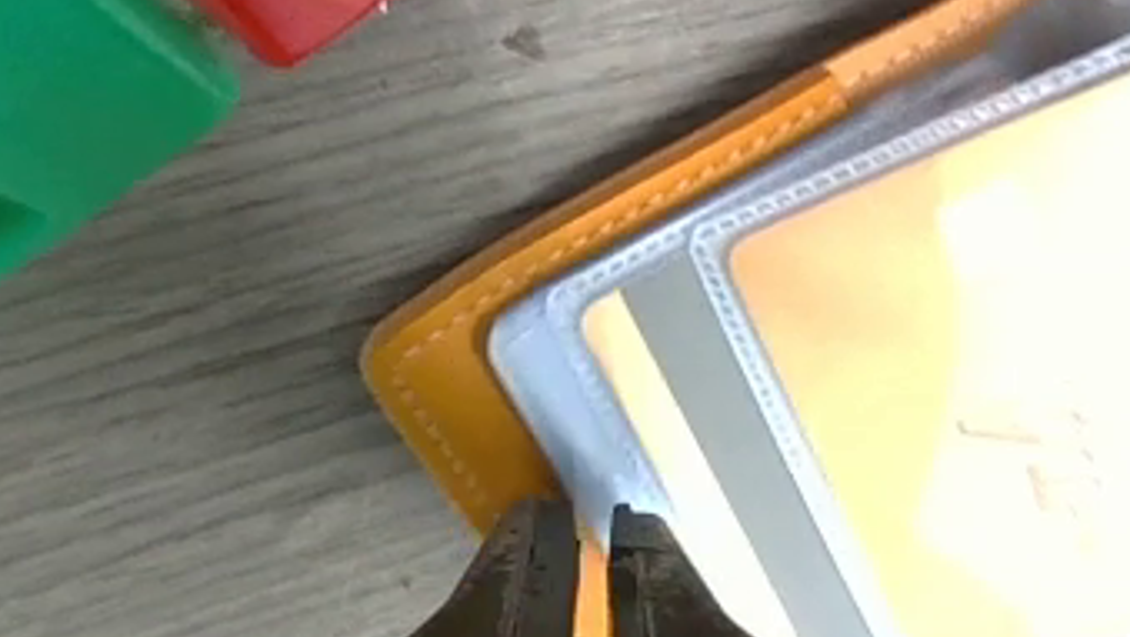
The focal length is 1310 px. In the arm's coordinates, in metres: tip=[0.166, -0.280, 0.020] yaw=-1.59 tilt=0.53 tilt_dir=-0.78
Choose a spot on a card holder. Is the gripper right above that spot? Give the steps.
Card holder: at (425, 358)
Going straight down, the gripper lands at: (558, 491)
Gap right in the image ≈ -0.015 m
Gap up in the image ≈ 0.024 m
Image right, in the arm's axes = (cos(yaw), sin(yaw)) = (cos(-1.59), sin(-1.59)) = (-0.019, -1.000)
Image up, in the arm's axes = (-sin(yaw), cos(yaw)) = (1.000, -0.019)
Move = gap right × image right + gap up × image up = -0.015 × (-0.019, -1.000) + 0.024 × (1.000, -0.019) = (0.024, 0.015) m
Target = tip + move = (0.166, -0.280) + (0.024, 0.015) = (0.190, -0.265) m
Distance to move = √(0.024² + 0.015²) = 0.028 m
Lined up (within 0.02 m)? 0.028 ≥ 0.02, so no
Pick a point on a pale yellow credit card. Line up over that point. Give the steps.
Pale yellow credit card: at (971, 318)
Going straight down, the gripper lands at: (558, 491)
Gap right in the image ≈ 0.042 m
Gap up in the image ≈ 0.024 m
Image right, in the arm's axes = (cos(yaw), sin(yaw)) = (cos(-1.59), sin(-1.59)) = (-0.019, -1.000)
Image up, in the arm's axes = (-sin(yaw), cos(yaw)) = (1.000, -0.019)
Move = gap right × image right + gap up × image up = 0.042 × (-0.019, -1.000) + 0.024 × (1.000, -0.019) = (0.023, -0.042) m
Target = tip + move = (0.166, -0.280) + (0.023, -0.042) = (0.189, -0.322) m
Distance to move = √(0.023² + (-0.042)²) = 0.048 m
Lined up before moving (within 0.02 m)? 0.048 ≥ 0.02, so no
